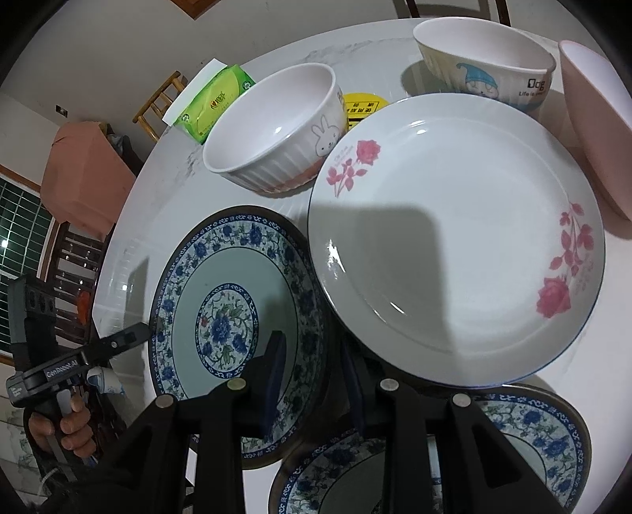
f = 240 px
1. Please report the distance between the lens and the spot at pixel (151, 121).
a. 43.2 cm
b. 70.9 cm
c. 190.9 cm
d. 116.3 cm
d
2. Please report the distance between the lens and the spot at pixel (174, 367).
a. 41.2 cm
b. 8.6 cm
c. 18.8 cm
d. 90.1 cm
c
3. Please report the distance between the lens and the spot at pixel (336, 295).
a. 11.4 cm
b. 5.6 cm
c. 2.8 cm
a
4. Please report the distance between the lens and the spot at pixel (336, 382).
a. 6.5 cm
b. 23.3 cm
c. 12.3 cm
c
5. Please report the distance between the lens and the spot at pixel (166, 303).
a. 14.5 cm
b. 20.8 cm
b
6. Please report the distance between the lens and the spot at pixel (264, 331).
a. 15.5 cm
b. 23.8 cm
a
